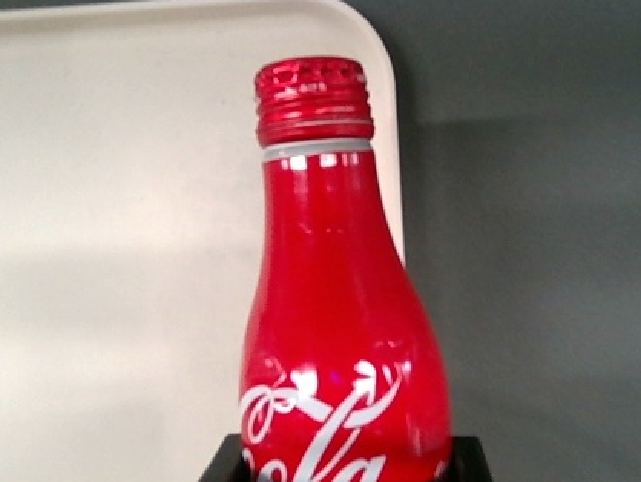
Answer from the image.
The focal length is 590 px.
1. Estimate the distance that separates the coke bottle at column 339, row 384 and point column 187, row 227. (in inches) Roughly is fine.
5
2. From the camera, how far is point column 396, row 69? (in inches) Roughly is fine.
8
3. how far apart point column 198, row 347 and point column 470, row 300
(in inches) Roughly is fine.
4
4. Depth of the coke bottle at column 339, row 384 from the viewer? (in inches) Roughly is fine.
5
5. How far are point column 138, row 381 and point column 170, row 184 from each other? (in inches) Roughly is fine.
3
